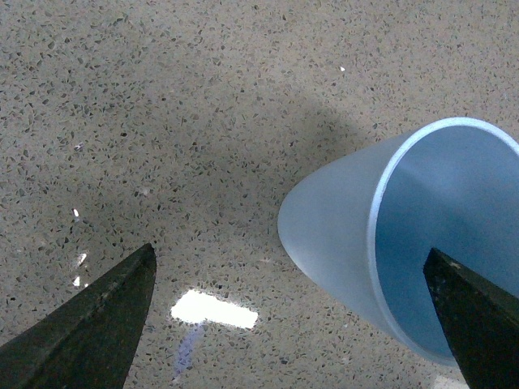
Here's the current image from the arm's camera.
> Where's the cup at <349, 235> relative to the claw, left or right? Reply in plain English.
Pretty sure it's right.
> What is the up/down distance the TCP must travel in the tool frame to align with the cup at <349, 235>? Reply in plain English.
1.0 centimeters up in the wrist view.
